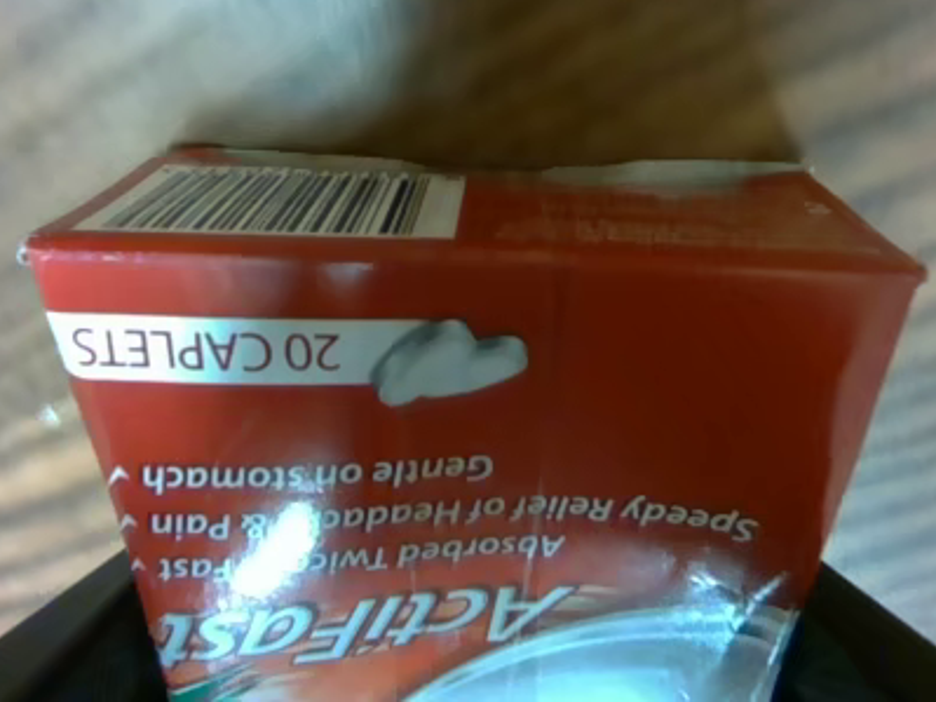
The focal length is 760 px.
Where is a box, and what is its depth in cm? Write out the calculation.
Pixel: (475, 397)
Edges: (87, 424), (864, 424)
Size in pixels = 864 - 87 = 777 px
True size ≈ 6.4 cm
Depth = focal length × true size / size in pixels = 760 × 6.4 / 777 = 6.3 cm
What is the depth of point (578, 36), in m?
0.076
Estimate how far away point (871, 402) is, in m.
0.062
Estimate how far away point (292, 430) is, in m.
0.061
